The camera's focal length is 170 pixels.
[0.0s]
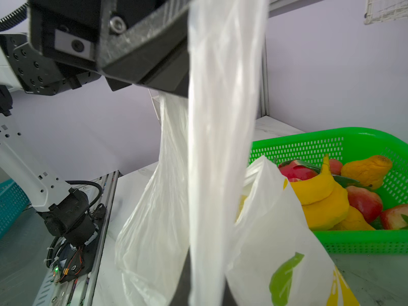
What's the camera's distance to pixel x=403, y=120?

about 37.7 cm

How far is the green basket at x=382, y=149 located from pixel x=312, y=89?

about 27.0 cm

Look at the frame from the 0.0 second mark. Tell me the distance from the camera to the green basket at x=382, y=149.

about 36.1 cm

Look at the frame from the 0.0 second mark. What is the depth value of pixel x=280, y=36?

about 60.3 cm

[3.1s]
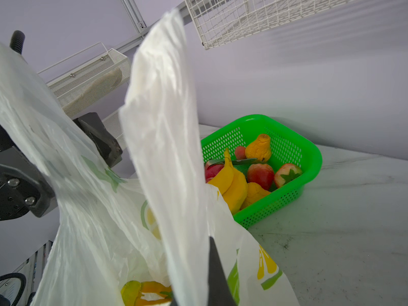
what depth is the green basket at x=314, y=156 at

about 31.6 cm

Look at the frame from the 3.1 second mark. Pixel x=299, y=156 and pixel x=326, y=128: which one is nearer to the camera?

pixel x=299, y=156

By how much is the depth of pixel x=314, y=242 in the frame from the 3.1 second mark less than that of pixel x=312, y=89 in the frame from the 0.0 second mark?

24.9 cm

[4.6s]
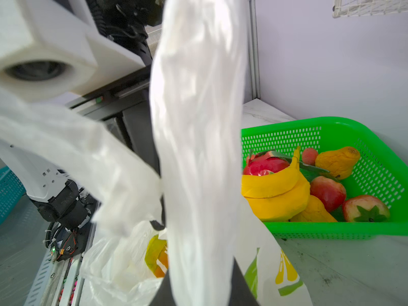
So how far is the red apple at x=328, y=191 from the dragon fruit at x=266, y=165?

about 11.7 cm

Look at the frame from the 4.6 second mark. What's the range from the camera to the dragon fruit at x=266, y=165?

about 36.2 cm

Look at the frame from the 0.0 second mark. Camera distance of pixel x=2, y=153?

about 30.5 cm

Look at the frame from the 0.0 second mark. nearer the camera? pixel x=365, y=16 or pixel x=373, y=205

pixel x=365, y=16

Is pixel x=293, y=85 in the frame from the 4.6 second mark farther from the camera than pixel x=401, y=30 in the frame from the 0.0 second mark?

yes

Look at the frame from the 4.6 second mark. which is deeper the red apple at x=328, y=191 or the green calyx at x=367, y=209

the red apple

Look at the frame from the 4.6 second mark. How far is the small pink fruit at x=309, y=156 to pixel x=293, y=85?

about 28.0 cm

